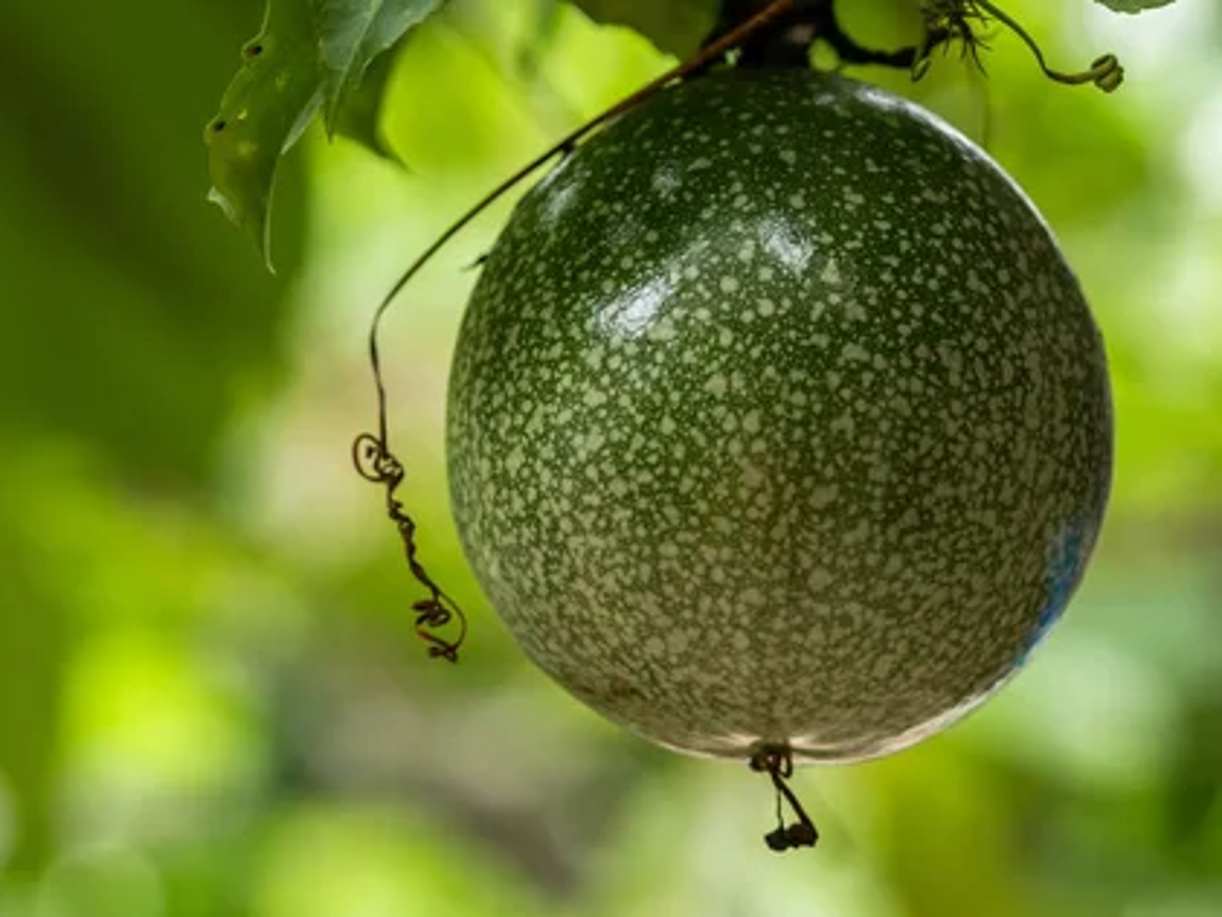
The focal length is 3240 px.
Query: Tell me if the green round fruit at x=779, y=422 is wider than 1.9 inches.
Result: Yep.
